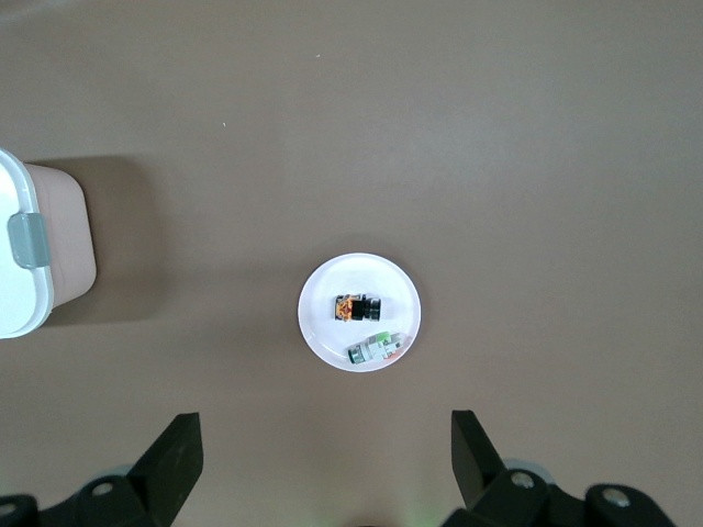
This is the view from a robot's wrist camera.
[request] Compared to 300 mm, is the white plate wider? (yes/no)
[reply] no
